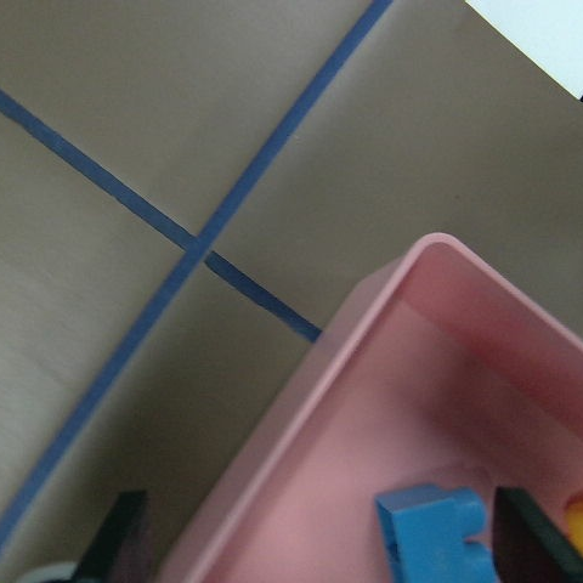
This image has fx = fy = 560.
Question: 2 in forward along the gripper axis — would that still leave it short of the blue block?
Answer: Yes

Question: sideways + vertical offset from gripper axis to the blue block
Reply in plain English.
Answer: Move 2.7 in right and 3.3 in down to align with the blue block.

